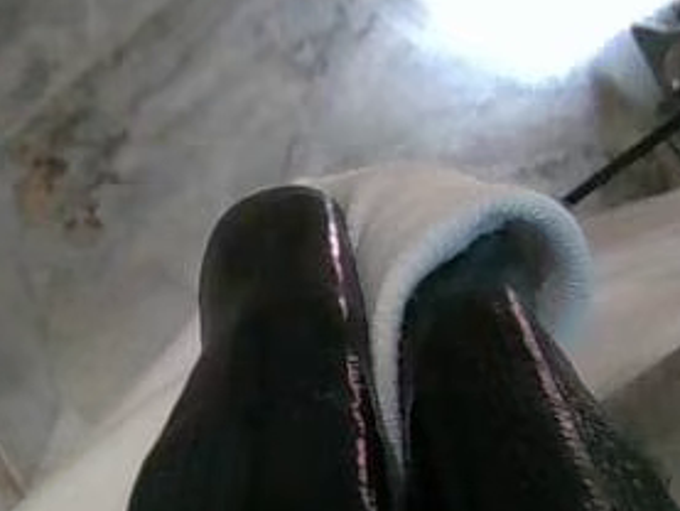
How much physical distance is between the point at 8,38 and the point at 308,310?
1.111 m

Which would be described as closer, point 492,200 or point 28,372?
point 492,200

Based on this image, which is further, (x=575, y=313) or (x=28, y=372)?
(x=28, y=372)

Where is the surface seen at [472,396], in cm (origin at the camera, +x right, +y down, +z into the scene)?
(0.9, 0.9, 6.6)

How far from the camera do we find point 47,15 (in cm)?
113.3

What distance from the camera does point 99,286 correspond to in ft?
3.371

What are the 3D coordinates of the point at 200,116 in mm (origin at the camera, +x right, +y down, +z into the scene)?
(-174, -173, 1211)

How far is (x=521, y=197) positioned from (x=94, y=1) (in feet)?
3.897

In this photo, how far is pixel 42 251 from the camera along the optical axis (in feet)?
3.296

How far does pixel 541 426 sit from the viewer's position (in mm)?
64

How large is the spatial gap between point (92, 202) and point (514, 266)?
1.022 meters

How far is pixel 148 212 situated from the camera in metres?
1.106

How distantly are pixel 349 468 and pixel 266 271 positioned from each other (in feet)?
0.065

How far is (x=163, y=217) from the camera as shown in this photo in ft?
3.657

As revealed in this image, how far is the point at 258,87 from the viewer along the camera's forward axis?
129.4cm

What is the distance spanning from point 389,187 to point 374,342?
0.074ft

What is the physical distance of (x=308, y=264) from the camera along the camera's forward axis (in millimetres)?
75

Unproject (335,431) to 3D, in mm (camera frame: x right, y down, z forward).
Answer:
(0, 11, 62)

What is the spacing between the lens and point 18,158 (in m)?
1.031
